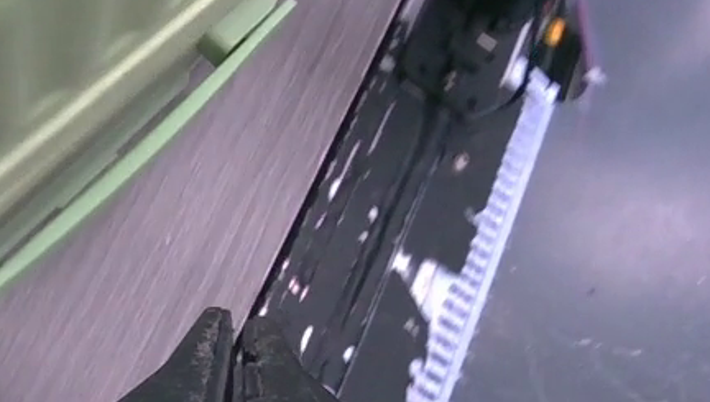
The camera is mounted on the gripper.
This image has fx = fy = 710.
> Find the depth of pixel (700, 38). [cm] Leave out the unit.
62.7
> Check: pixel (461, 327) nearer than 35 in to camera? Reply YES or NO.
YES
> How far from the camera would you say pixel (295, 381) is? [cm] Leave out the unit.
10.0
